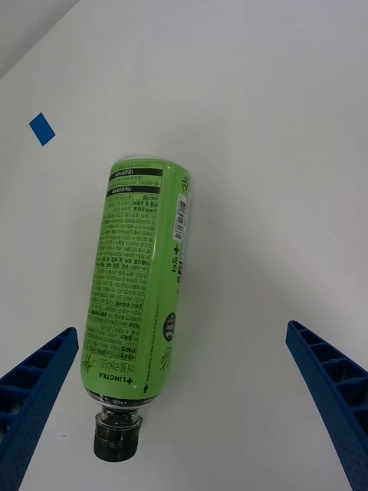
depth of the bottle near (x=142, y=284) ... 19 cm
approx. length of the bottle near (x=142, y=284) ... 20 cm
object width the bottle near (x=142, y=284) ... 6 cm
